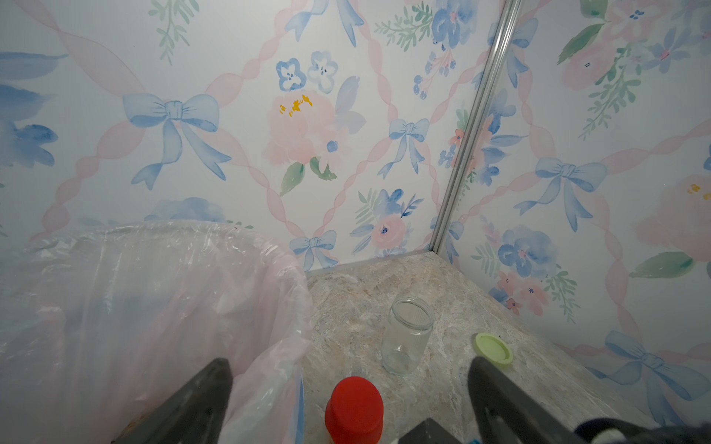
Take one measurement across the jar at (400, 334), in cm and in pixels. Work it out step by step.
Real size ≈ 7.3 cm
Edge pixels: (385, 331), (428, 340)
Size in pixels = sqrt((428 - 385)^2 + (340 - 331)^2) = 44 px
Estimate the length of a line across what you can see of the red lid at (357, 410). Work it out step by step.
Real size ≈ 6.8 cm
Edge pixels: (326, 410), (383, 410)
Size in pixels = 383 - 326 = 57 px
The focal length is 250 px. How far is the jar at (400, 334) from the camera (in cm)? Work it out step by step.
Depth = focal length * real size / size in pixels = 250 * 7.3 / 44 = 41.5 cm
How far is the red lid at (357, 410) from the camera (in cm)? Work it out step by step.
Depth = focal length * real size / size in pixels = 250 * 6.8 / 57 = 29.8 cm
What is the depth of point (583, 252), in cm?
59.3
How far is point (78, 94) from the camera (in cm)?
38.6
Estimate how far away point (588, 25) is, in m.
0.554
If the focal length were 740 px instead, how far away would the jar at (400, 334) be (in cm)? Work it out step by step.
Depth = focal length * real size / size in pixels = 740 * 7.3 / 44 = 122.8 cm
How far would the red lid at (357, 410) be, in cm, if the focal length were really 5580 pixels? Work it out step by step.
Depth = focal length * real size / size in pixels = 5580 * 6.8 / 57 = 665.7 cm
